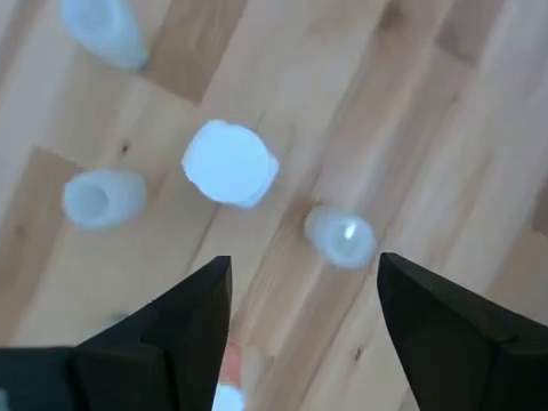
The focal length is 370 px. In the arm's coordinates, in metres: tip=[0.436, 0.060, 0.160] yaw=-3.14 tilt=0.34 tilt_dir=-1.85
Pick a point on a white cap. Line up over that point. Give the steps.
White cap: at (228, 161)
Where the gripper would land: (262, 225)
Offset right in the picture ≈ -0.023 m
Offset up in the picture ≈ 0.038 m
Picture right, in the arm's axes = (cos(yaw), sin(yaw)) = (cos(-3.14), sin(-3.14)) = (-1.000, -0.002)
Picture up, in the arm's axes = (-sin(yaw), cos(yaw)) = (0.002, -1.000)
Move = offset right * picture right + offset up * picture up = -0.023 * (-1.000, -0.002) + 0.038 * (0.002, -1.000) = (0.023, -0.038) m
New position = tip + move = (0.436, 0.060) + (0.023, -0.038) = (0.459, 0.022) m
Distance to move = sqrt(0.023^2 + (-0.038)^2) = 0.044 m
Lined up to begin with (within 0.02 m)? 0.044 >= 0.02, so no
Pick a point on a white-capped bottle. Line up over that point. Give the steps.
White-capped bottle: at (99, 21)
Where the gripper would land: (262, 225)
Offset right in the picture ≈ -0.091 m
Offset up in the picture ≈ 0.112 m
Picture right, in the arm's axes = (cos(yaw), sin(yaw)) = (cos(-3.14), sin(-3.14)) = (-1.000, -0.002)
Picture up, in the arm's axes = (-sin(yaw), cos(yaw)) = (0.002, -1.000)
Move = offset right * picture right + offset up * picture up = -0.091 * (-1.000, -0.002) + 0.112 * (0.002, -1.000) = (0.091, -0.112) m
New position = tip + move = (0.436, 0.060) + (0.091, -0.112) = (0.527, -0.052) m
Distance to move = sqrt(0.091^2 + (-0.112)^2) = 0.144 m
Lined up to begin with (within 0.02 m)? 0.144 >= 0.02, so no
